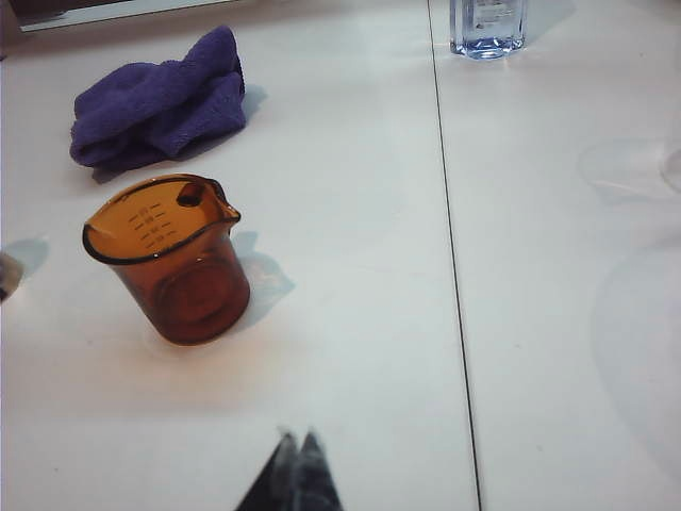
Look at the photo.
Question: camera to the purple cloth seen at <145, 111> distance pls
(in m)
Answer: About 0.340m.

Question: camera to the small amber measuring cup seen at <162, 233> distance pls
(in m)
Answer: About 0.237m.

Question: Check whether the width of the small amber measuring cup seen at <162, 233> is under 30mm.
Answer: No.

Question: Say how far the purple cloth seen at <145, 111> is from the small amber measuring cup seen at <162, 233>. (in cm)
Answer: Looks like 14.6cm.

